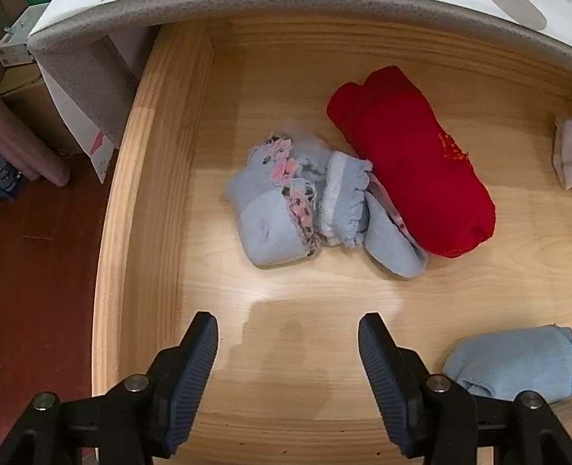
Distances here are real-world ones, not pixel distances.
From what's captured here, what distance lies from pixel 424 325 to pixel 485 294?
0.051 meters

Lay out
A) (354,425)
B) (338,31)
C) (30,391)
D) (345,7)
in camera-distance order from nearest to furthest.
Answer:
1. (345,7)
2. (354,425)
3. (338,31)
4. (30,391)

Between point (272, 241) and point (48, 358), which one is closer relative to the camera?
point (272, 241)

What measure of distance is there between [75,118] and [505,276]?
31.3 cm

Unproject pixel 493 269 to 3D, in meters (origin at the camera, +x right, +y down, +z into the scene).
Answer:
(0.144, 0.026, 0.196)

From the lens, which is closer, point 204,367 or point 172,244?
point 204,367

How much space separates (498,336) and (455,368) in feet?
0.108

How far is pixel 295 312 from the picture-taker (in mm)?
192

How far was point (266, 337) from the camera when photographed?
189 mm

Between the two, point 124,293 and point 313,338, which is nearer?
point 124,293

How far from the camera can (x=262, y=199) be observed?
0.175 meters

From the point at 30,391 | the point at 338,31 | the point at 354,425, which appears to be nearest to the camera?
the point at 354,425

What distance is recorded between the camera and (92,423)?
0.202 ft

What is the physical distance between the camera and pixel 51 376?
0.472 meters

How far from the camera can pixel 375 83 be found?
0.190 metres

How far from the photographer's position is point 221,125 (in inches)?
8.79

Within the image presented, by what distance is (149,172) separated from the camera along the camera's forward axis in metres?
0.151

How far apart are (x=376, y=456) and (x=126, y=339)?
122 mm

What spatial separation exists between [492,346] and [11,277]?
2.598 ft

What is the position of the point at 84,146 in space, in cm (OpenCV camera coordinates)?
(-15.4, -6.5, 21.3)

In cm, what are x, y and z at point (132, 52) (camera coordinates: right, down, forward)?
(-8.7, -10.1, 15.2)

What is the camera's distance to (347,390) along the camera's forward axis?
0.180 meters

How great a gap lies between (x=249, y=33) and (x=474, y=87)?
194 millimetres
